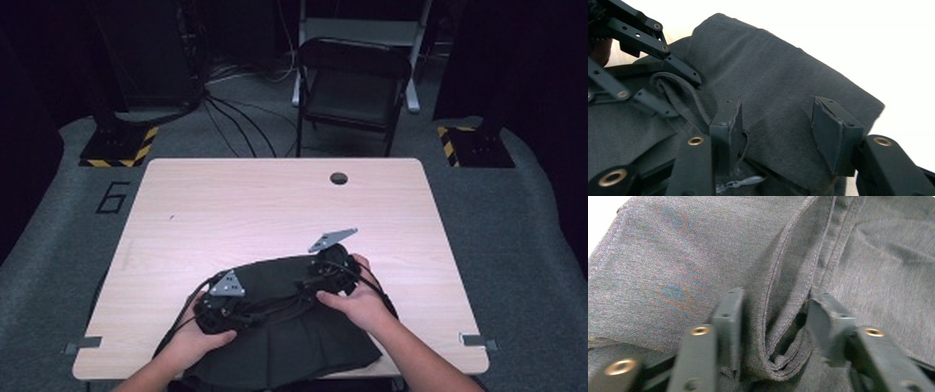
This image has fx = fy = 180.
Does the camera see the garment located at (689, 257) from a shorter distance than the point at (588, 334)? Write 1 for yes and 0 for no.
0
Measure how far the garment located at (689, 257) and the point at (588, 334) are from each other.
About 2.7in apart.
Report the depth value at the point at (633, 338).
It's roughly 3.7in from the lens.
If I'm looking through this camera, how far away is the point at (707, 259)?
It's 5.1in away.
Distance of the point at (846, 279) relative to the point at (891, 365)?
Around 3.7in.
